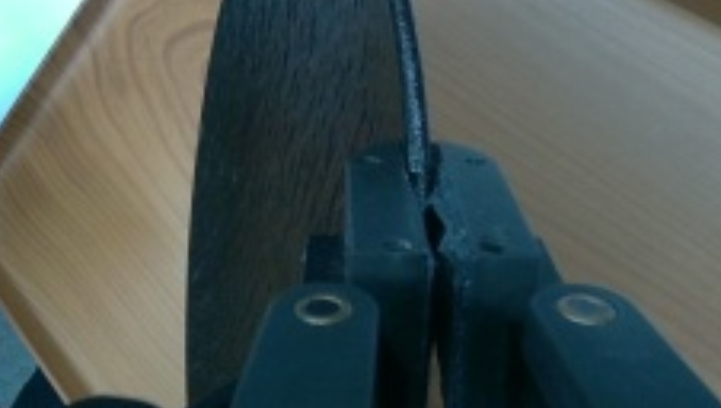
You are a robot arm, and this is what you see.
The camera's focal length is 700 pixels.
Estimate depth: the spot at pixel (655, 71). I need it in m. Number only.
0.222
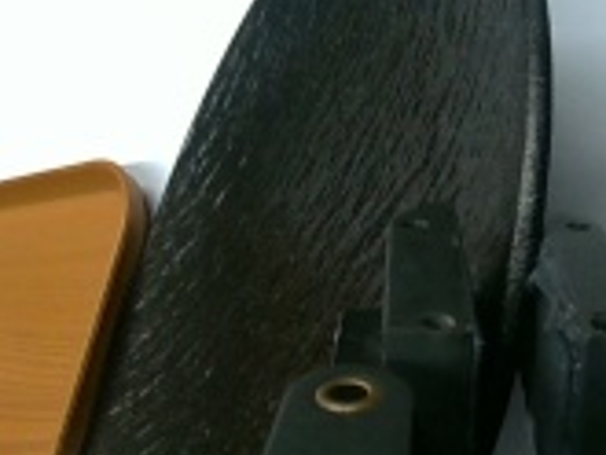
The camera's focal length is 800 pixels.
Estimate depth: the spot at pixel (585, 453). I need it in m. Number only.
0.073
